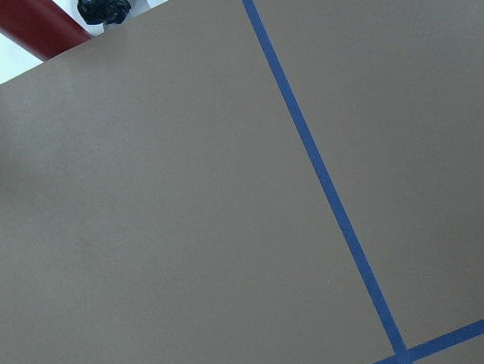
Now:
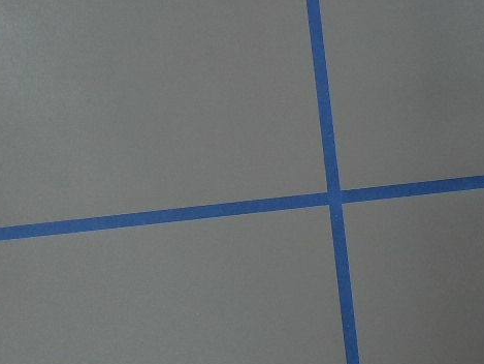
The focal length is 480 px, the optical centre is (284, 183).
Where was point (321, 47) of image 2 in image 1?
[347, 223]
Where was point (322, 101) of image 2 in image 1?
[363, 271]
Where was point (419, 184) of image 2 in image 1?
[480, 323]
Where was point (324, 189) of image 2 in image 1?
[392, 353]
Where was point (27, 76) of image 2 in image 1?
[111, 321]
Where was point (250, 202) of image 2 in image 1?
out of view
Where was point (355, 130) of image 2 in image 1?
[402, 289]
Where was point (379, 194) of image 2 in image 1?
[445, 344]
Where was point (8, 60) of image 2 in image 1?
[94, 312]
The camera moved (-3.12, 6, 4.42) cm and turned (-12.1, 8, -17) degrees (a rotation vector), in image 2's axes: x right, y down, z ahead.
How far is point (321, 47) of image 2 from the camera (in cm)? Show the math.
Same point in image 1: (347, 223)
Lens distortion: small
With the camera's turn undone = (347, 223) rotated by (12.1, -8, 17) degrees = (281, 129)
Parallax in y = 129 − 47 = 82 px
Pixels from centre = 129 − 183 = -54 px
Depth = (focal length × move down − pixels from centre × move ahead) ÷ parallax = (480 × 6 − (-54) × 4.42) ÷ 82 = (2880 − (-238.68)) ÷ 82 = 3118.68 ÷ 82 = 38.0 cm
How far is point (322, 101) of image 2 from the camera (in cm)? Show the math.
Same point in image 1: (363, 271)
Lens distortion: small
With the camera's turn undone = (363, 271) rotated by (12.1, -8, 17) degrees = (282, 178)
Parallax in y = 178 − 101 = 77 px
Pixels from centre = 178 − 183 = -5 px
Depth = (focal length × move down − pixels from centre × move ahead) ÷ parallax = (480 × 6 − (-5) × 4.42) ÷ 77 = (2880 − (-22.1)) ÷ 77 = 2902.1 ÷ 77 = 37.7 cm
